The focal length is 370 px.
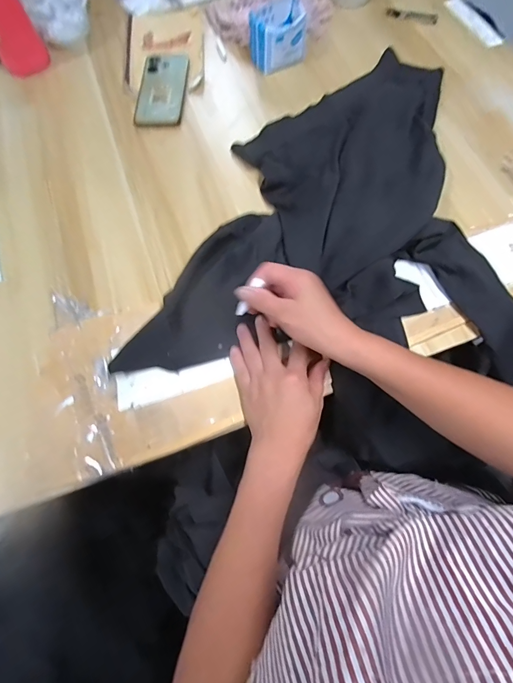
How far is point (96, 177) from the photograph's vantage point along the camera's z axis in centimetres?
57.1

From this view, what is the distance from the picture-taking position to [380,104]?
0.593 metres

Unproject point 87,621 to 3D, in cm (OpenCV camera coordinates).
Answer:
(-29.1, 48.3, 64.4)

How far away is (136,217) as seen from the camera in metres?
0.550

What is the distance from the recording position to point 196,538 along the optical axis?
1.462 ft

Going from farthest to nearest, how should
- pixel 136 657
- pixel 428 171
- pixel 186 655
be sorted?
1. pixel 136 657
2. pixel 428 171
3. pixel 186 655

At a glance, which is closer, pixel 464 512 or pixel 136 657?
pixel 464 512

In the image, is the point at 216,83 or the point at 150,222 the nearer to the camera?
the point at 150,222

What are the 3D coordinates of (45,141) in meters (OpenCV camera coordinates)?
(-0.351, -0.333, 0.621)

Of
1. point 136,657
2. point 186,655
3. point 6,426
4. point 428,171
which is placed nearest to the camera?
point 186,655

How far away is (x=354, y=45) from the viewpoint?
2.249 ft

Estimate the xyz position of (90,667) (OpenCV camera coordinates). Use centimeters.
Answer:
(-26.7, 52.4, 59.9)

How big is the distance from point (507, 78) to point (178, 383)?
722 millimetres

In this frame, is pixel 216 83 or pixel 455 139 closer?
pixel 455 139

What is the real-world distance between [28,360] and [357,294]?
1.344 ft

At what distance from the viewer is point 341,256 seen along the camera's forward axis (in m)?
0.446

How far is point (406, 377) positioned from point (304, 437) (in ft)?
0.382

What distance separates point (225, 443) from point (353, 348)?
21.2 cm

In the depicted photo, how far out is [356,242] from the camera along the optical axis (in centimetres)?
44.9

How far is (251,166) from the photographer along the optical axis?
0.571m

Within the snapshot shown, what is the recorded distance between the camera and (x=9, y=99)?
0.667 metres

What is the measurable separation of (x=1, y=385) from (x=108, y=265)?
0.200 meters

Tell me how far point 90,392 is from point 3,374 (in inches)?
4.48
